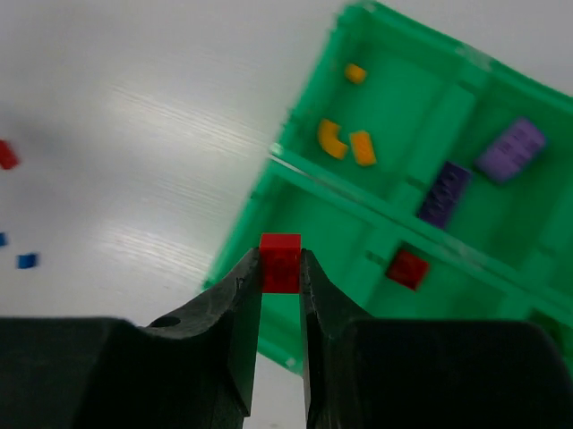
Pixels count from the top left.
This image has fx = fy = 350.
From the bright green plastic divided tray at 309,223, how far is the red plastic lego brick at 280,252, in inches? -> 10 inches.
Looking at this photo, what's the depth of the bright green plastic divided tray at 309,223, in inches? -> 15 inches.
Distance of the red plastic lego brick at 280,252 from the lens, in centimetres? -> 13 centimetres.
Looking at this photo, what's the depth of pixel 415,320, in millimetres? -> 34 millimetres.
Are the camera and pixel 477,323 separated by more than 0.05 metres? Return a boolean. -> False
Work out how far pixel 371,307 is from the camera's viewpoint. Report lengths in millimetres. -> 372 millimetres.
